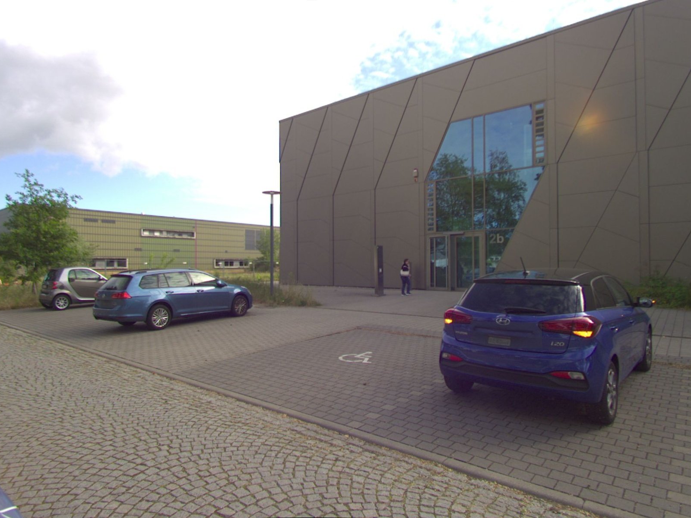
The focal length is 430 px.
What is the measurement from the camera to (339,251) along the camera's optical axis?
2321 cm

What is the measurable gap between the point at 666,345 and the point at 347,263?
1589cm

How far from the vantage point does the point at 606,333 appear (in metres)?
4.13

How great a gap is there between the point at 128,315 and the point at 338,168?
51.1 feet

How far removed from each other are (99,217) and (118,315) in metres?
68.1

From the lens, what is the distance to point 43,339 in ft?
31.6

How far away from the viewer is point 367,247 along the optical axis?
2215 centimetres

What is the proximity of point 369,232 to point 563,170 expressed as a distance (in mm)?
8902

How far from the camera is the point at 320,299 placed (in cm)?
1782

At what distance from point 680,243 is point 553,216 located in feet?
12.5

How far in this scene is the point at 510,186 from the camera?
143 ft

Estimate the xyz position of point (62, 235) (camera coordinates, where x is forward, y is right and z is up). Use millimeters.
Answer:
(17988, -12350, 977)

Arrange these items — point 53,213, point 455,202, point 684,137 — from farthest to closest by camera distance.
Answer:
point 455,202, point 53,213, point 684,137

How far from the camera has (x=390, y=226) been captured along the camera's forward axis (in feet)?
70.0

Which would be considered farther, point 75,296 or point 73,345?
point 75,296

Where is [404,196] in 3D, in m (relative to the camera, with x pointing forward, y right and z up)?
(20.89, 2.78, 2.93)

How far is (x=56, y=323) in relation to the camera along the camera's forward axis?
12.2 metres

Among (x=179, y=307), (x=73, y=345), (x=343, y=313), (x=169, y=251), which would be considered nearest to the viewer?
(x=73, y=345)

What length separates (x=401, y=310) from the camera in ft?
44.2

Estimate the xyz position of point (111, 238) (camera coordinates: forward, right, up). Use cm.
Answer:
(6898, -3888, 339)

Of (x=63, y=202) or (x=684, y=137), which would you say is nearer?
(x=684, y=137)

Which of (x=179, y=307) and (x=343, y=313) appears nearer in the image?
(x=179, y=307)

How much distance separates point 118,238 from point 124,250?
86.6 inches
